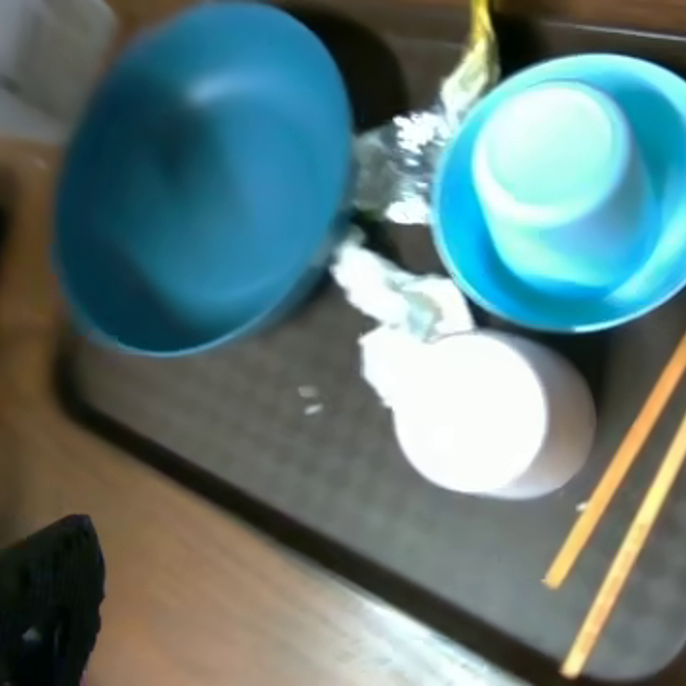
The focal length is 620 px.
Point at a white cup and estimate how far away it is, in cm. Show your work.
Location: (496, 425)
Edges: (485, 493), (505, 334)
Size in pixels = sqrt((505 - 485)**2 + (493 - 334)**2) = 160 px
Actual size ~ 5.6 cm
Distance from the camera = focal length * actual size / size in pixels = 620 * 5.6 / 160 = 21.7 cm
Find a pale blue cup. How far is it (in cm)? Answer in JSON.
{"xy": [559, 174], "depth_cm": 21.4}
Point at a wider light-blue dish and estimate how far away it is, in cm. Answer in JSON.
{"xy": [204, 187], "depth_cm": 38.8}
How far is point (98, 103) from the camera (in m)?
0.382
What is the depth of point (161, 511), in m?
0.365
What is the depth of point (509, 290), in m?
0.272
